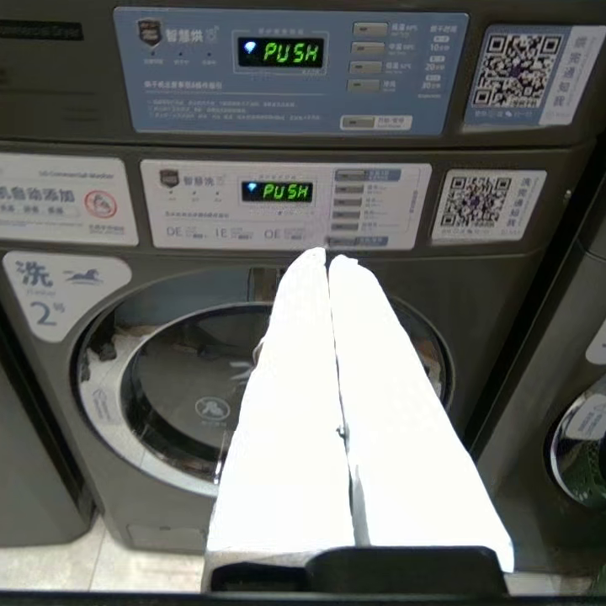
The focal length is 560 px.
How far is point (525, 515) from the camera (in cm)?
100.1
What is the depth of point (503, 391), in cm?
83.2
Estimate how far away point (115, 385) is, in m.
0.785
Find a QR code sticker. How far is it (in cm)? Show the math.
Location: (521, 55)
Edges: (517, 108), (518, 34)
Apparent size = √((518 − 517)² + (108 − 34)²) = 74 px
Real size ≈ 6.3 cm
Depth = focal length × real size / apparent size = 560 × 6.3 / 74 = 47.7 cm
